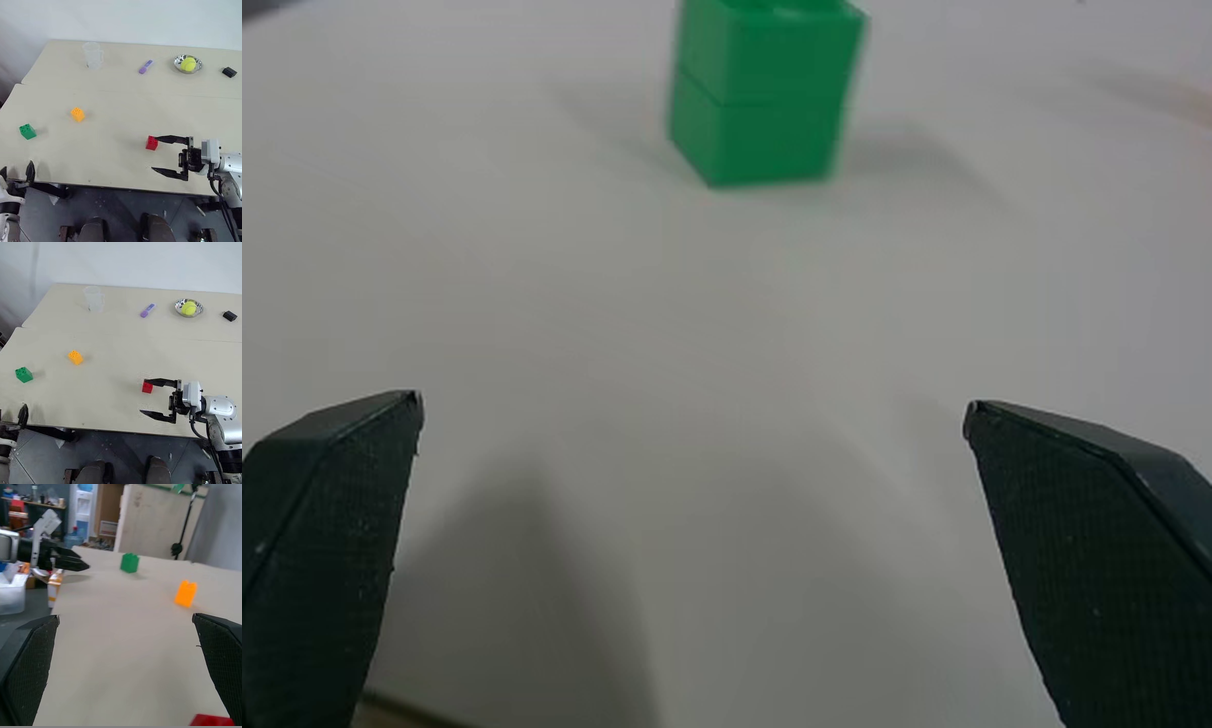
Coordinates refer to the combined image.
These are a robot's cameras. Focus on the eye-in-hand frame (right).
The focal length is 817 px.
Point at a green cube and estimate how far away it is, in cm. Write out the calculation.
Location: (765, 74)
Edges: (673, 63), (853, 82)
Size in pixels = √((853 − 673)² + (82 − 63)²) = 181 px
Physical size ≈ 4.4 cm
Depth = focal length × physical size / size in pixels = 817 × 4.4 / 181 = 19.9 cm
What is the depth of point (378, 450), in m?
0.09
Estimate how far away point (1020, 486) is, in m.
0.09
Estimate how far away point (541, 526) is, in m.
0.11
